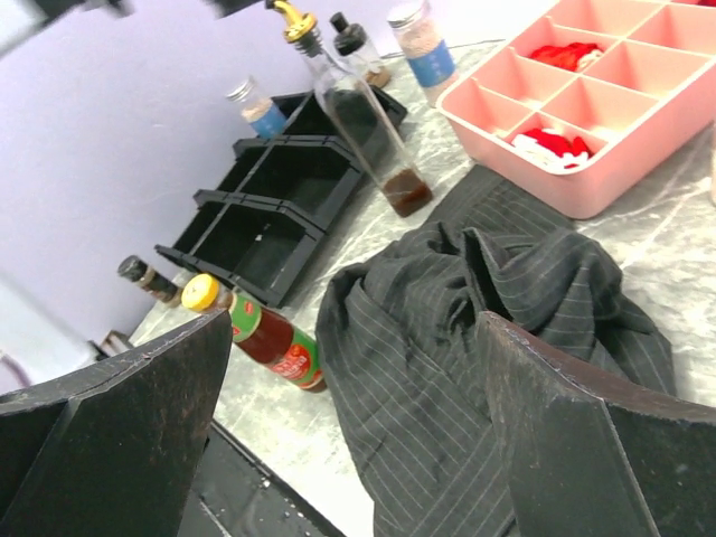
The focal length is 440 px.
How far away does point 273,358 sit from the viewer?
435 mm

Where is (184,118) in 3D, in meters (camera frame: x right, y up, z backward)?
(-0.342, 0.278, -0.817)

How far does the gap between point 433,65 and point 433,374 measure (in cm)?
45.0

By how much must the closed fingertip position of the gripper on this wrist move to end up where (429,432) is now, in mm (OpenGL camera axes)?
(57, -121, -219)

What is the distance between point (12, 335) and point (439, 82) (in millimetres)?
610

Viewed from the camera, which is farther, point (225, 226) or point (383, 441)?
point (225, 226)

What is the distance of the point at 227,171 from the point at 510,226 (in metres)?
0.63

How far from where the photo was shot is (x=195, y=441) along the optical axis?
0.12 metres

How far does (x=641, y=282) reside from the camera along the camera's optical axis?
0.38m

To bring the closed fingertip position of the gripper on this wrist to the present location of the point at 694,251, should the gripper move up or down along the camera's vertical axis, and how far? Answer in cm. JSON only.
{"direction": "up", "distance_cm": 3.2}

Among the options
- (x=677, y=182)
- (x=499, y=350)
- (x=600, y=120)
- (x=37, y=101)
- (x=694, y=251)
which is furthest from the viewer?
(x=37, y=101)

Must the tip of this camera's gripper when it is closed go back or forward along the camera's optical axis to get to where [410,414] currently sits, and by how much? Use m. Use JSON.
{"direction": "forward", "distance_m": 0.228}

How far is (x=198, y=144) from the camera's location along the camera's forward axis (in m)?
0.85

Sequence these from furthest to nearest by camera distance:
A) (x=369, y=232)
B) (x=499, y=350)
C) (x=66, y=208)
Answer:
(x=66, y=208) → (x=369, y=232) → (x=499, y=350)

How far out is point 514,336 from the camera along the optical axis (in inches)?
4.47

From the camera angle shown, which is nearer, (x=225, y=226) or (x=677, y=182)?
(x=677, y=182)

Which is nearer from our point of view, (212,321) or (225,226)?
(212,321)

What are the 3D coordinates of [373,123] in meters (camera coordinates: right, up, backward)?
(0.007, 0.158, -0.485)

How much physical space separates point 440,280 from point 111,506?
1.175 feet

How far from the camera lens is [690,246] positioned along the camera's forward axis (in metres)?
0.38

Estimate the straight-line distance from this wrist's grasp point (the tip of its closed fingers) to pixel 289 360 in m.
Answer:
0.32

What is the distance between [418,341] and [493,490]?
15.2 cm

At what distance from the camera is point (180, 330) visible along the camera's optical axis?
120 millimetres

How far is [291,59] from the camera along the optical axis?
0.96m

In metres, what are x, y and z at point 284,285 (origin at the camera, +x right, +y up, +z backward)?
(-0.108, -0.025, -0.578)

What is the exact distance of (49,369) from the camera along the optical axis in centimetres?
46.3

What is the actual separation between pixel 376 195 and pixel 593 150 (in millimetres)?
298
